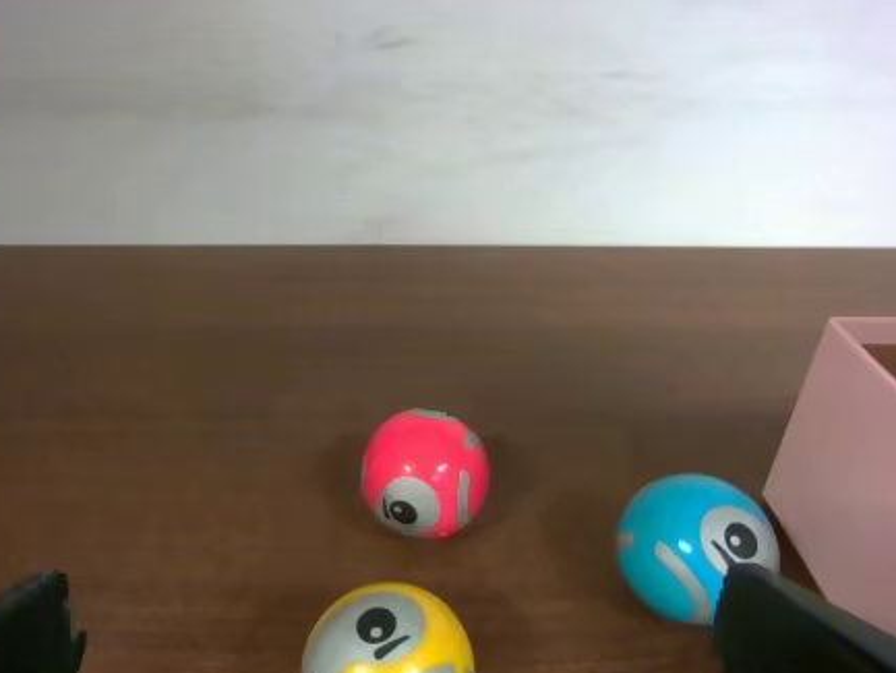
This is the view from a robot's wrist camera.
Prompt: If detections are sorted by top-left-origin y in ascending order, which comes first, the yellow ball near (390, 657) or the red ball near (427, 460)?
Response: the red ball

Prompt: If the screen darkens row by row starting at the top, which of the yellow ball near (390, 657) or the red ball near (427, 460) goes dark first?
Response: the red ball

